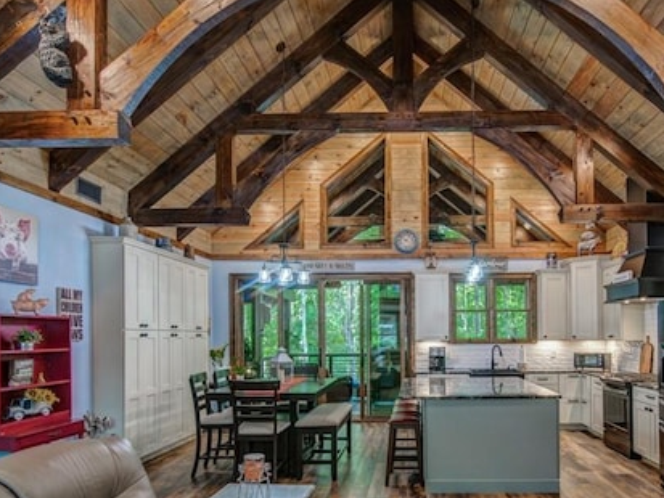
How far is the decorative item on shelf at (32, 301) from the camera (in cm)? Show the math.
Opposite edges: (10, 301), (49, 301)
True size ≈ 30.3 cm
Size in the image = 49 - 10 = 39 px
Focal length ≈ 540 px
Depth = focal length * true size / size in the image = 540 * 30.3 / 39 = 419.5 cm
